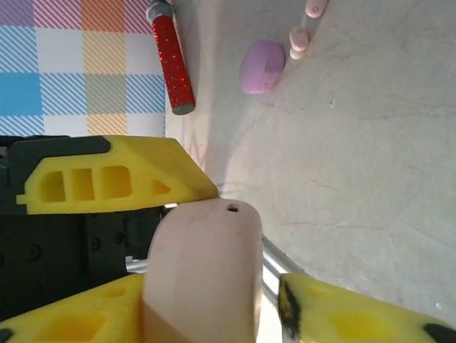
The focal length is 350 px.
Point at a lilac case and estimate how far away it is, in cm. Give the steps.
Location: (263, 66)
Opposite edges: (250, 93), (273, 41)
Size in the image = sqrt((273 - 250)**2 + (93 - 41)**2) = 57 px
Physical size ~ 5.5 cm
Depth = focal length * physical size / size in the image = 350 * 5.5 / 57 = 33.8 cm
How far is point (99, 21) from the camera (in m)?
0.714
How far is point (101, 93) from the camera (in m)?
0.753
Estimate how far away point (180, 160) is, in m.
0.121
